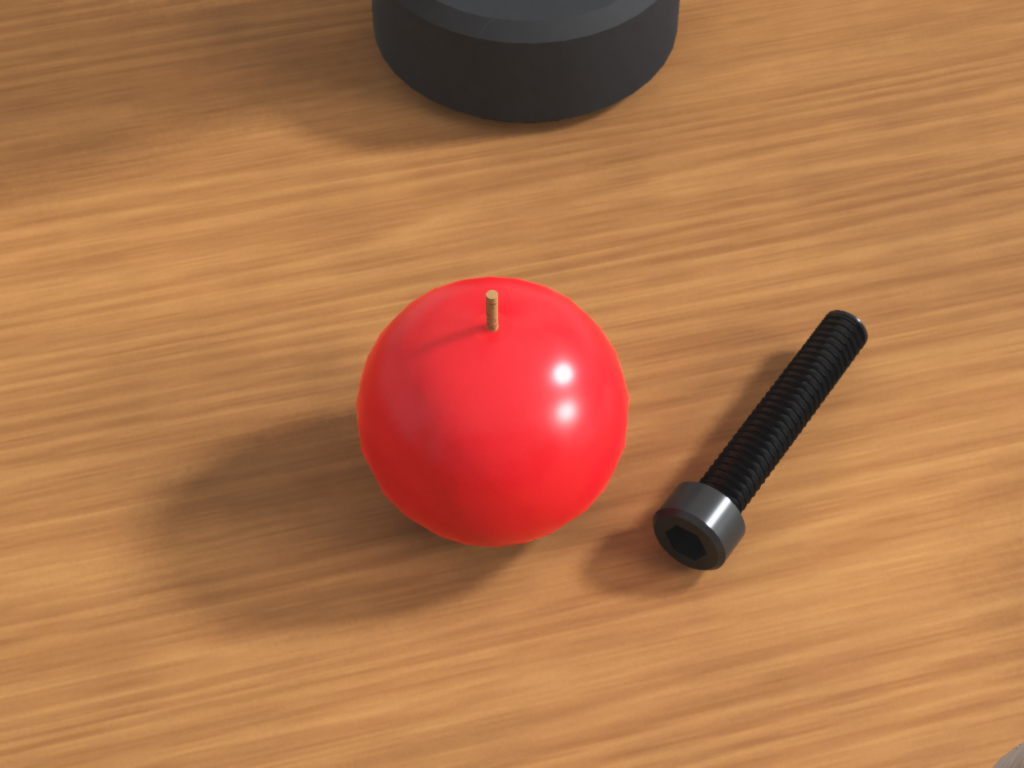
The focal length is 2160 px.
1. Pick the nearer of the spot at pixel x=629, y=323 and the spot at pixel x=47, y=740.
The spot at pixel x=47, y=740
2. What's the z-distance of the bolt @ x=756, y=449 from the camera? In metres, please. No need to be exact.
0.48 m
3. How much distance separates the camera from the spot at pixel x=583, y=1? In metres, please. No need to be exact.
0.55 m
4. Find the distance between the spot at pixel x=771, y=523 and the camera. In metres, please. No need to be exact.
0.49 m
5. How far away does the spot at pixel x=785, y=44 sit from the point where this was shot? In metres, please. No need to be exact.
0.60 m
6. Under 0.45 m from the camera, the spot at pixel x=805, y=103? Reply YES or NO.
NO
